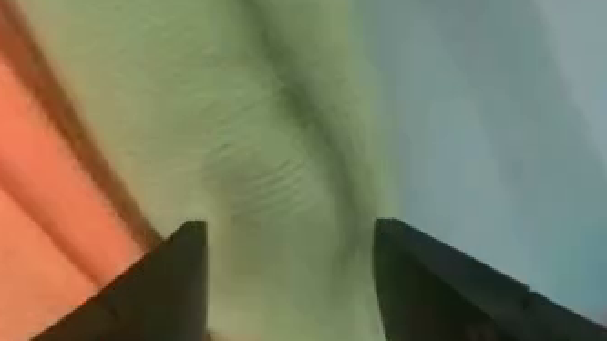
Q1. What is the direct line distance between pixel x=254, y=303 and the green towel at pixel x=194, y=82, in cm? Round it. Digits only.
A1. 5

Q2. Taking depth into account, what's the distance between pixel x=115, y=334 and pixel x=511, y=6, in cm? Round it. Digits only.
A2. 12

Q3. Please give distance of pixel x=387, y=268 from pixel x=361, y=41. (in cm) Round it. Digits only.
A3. 6

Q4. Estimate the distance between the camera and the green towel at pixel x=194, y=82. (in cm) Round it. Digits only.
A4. 12

